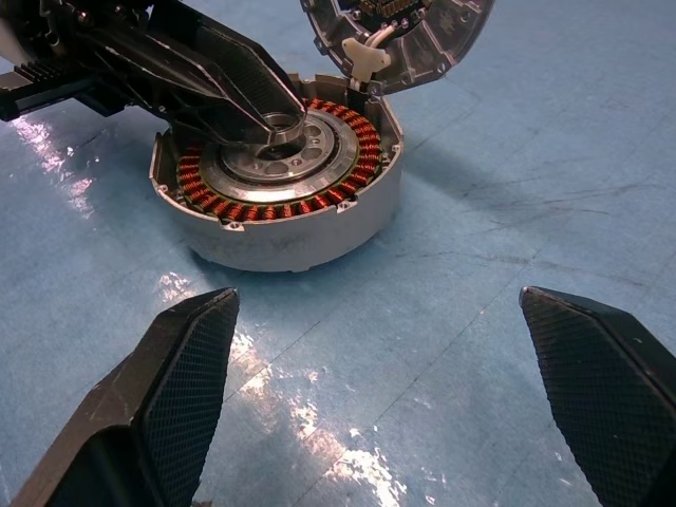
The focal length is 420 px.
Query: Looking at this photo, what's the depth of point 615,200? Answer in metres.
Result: 0.169 m.
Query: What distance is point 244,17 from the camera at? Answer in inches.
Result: 12.0 in.
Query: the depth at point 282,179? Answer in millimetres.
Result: 147 mm.
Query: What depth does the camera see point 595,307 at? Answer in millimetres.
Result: 78 mm.
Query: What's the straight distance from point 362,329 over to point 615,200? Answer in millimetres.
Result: 118 mm.
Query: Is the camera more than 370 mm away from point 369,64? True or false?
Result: False.
